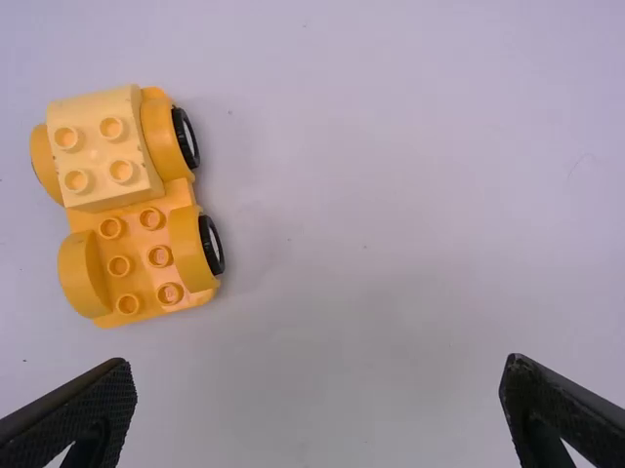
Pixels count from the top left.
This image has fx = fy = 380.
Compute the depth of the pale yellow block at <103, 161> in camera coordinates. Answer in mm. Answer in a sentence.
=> The pale yellow block at <103, 161> sits 139 mm from the camera.
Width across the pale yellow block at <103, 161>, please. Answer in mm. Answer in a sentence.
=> The pale yellow block at <103, 161> has a width of 32 mm.
